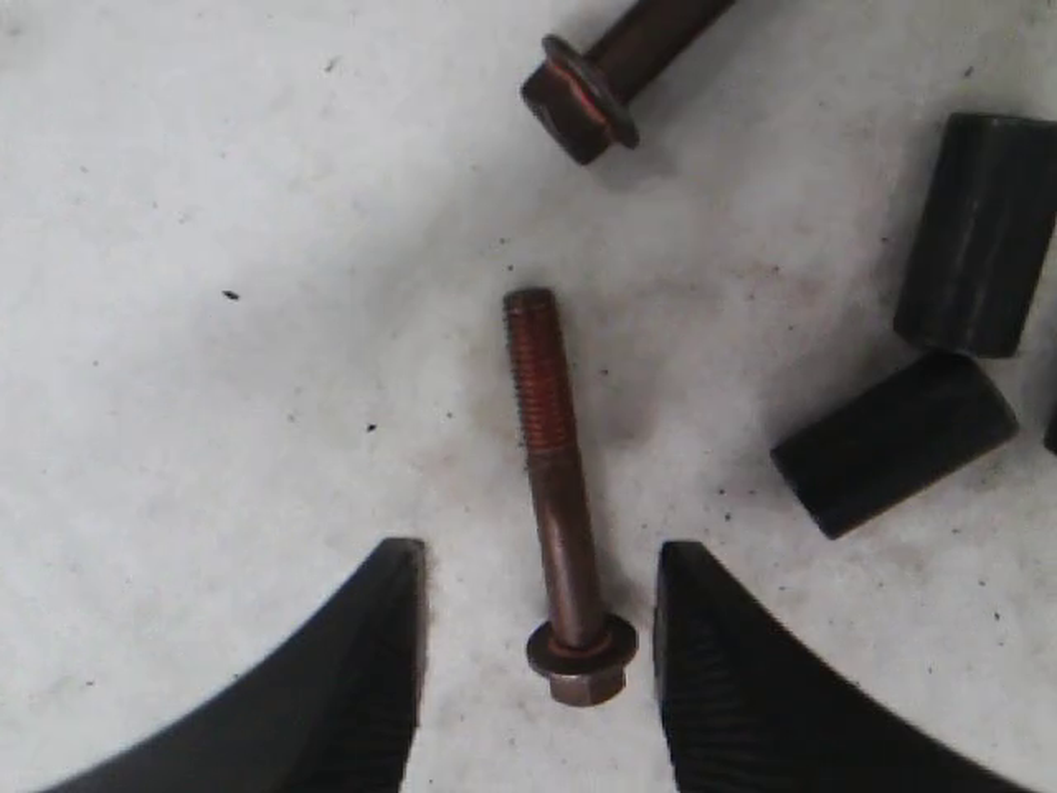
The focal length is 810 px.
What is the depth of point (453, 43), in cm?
13.0
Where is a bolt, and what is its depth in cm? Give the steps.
Pixel: (582, 651)
Edges: (560, 325), (586, 706)
Apparent span = √((586 − 560)² + (706 − 325)²) = 382 px
Actual span ≈ 6.8 cm
Depth = focal length × actual span / apparent span = 810 × 6.8 / 382 = 14.4 cm
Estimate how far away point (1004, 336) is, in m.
0.123
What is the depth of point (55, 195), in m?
0.141
